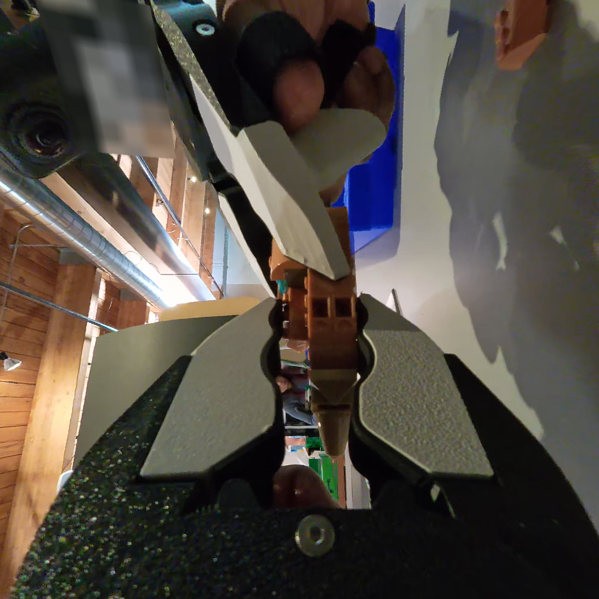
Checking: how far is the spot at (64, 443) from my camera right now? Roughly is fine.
303 centimeters.
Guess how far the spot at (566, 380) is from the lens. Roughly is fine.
11 centimeters.
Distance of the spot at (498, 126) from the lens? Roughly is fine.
Depth: 16 centimeters.
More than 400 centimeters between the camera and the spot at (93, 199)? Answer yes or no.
no
